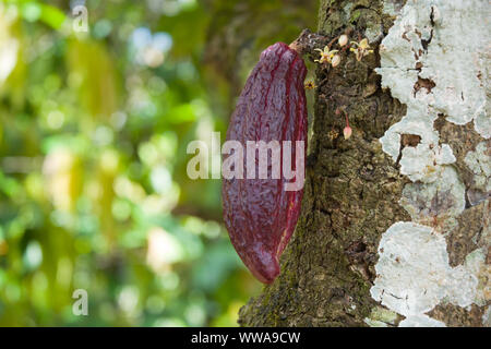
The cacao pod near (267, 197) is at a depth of 22 in.
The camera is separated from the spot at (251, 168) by 22 in.
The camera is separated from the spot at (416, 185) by 22 in.
